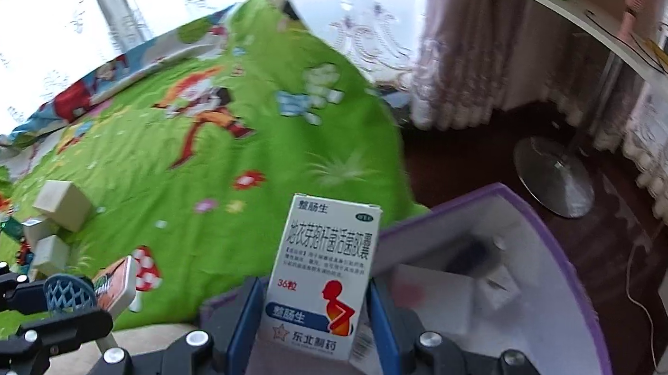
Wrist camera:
Is the strip of image to the left of the purple-rimmed box at pixel x=559, y=256 narrower than the strip to its right? no
With pixel columns counted from the left edge, is the centre column minus the purple-rimmed box at pixel x=559, y=256's column positive or negative? negative
